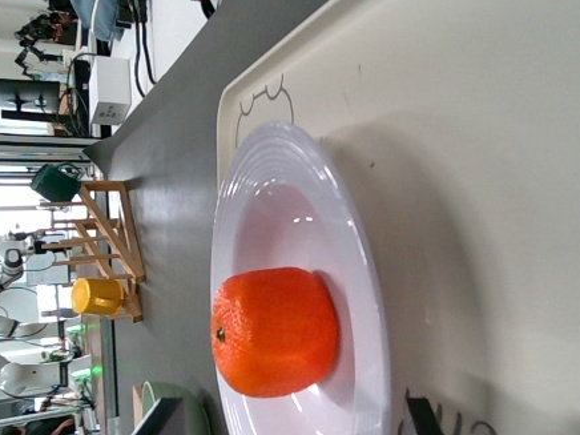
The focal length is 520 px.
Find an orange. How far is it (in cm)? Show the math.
Pixel: (274, 333)
Opposite edges: (272, 269), (278, 397)
Size in pixels = sqrt((278 - 272)^2 + (397 - 269)^2) = 128 px
True size ≈ 6.5 cm
Distance = focal length * true size / size in pixels = 520 * 6.5 / 128 = 26.4 cm
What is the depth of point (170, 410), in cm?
14.7
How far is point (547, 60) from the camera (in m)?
0.156
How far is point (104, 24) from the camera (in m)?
1.049
